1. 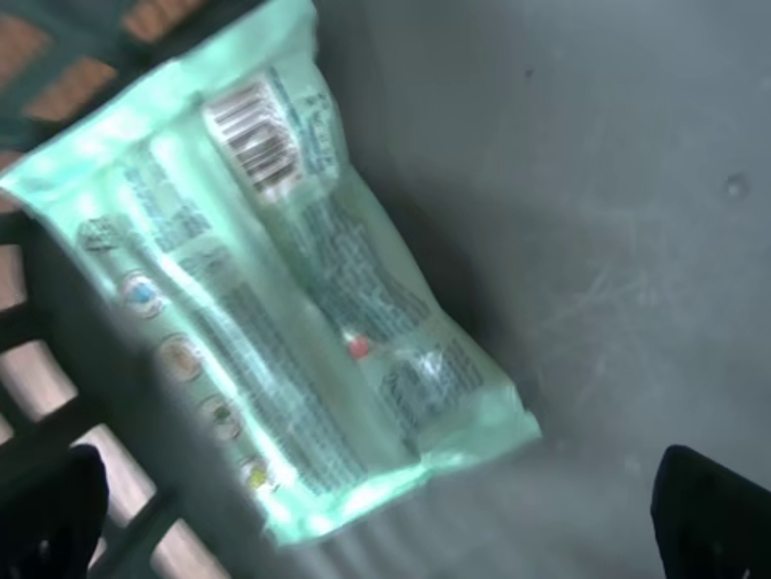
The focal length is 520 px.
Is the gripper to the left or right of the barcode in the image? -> Right.
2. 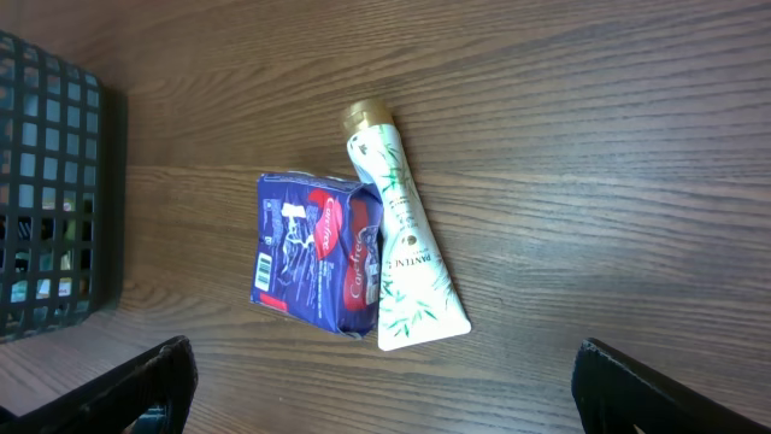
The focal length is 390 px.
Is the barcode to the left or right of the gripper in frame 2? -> Left.
